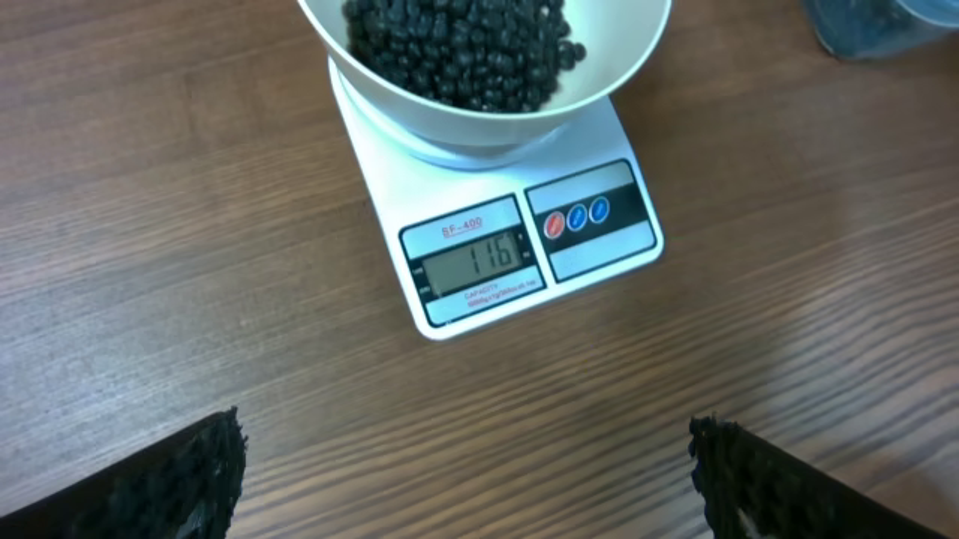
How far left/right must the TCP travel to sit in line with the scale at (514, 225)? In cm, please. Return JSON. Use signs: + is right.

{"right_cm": 1.8}

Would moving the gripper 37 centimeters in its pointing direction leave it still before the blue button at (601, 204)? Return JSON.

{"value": false}

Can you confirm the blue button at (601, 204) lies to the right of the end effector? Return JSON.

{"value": true}

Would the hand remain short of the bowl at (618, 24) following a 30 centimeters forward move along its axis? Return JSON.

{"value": false}

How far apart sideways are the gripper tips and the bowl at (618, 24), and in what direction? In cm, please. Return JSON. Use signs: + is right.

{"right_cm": 6.9}

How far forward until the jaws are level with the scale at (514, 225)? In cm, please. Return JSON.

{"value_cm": 18.0}

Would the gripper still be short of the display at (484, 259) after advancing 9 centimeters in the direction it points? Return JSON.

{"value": true}

